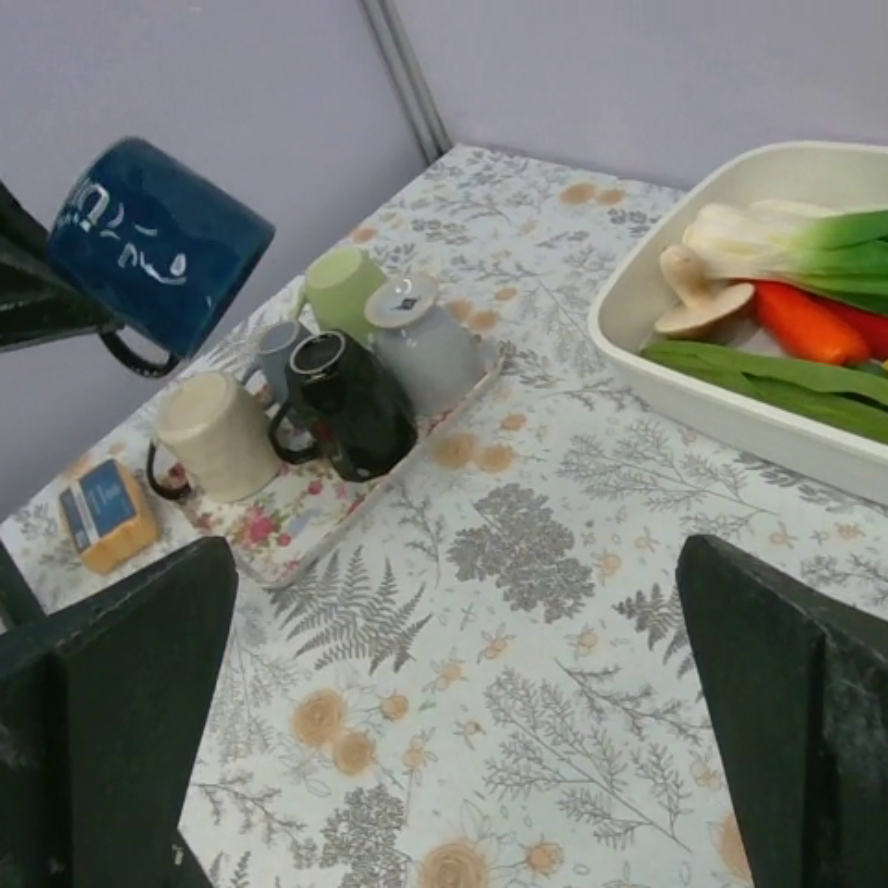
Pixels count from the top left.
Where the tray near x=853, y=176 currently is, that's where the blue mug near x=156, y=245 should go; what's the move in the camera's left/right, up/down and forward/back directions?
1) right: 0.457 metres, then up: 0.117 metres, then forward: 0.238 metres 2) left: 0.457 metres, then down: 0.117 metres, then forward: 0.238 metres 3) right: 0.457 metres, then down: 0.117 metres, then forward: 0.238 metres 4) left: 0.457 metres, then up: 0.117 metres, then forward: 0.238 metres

1

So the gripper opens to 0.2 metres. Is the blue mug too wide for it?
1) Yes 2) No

2

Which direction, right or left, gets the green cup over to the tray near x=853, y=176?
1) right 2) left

1

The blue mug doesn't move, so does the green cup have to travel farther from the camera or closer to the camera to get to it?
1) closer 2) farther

1

